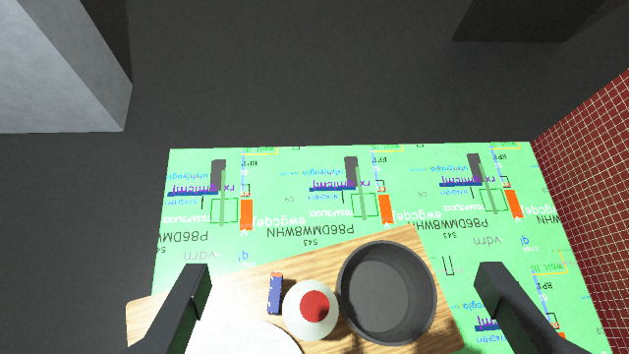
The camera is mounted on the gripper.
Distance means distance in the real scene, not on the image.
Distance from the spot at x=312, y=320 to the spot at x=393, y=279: 25.1 cm
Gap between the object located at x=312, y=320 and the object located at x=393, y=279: 1.2 cm
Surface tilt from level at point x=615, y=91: 90 deg
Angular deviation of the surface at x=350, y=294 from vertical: 90 deg
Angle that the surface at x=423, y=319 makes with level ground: 86 deg
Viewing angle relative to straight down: 25 deg
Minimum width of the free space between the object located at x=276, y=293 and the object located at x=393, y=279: 7.7 cm
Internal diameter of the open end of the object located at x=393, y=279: 13.1 cm
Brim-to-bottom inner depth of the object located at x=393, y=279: 7.2 cm
